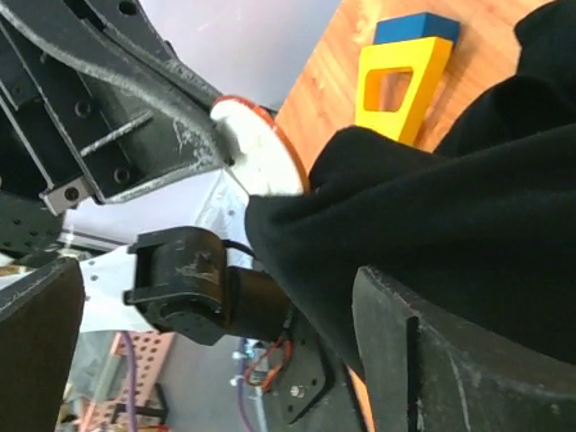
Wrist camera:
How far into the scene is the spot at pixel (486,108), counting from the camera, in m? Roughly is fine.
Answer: Close to 0.28 meters.
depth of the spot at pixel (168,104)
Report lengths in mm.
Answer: Maybe 166 millimeters.
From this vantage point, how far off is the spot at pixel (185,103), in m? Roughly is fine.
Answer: Around 0.17 meters.
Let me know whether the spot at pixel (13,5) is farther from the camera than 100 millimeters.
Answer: Yes
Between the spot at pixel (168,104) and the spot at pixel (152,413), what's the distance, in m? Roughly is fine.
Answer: Around 0.65 meters, point to point.
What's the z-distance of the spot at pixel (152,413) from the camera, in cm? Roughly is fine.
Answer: Estimated at 72 centimeters.
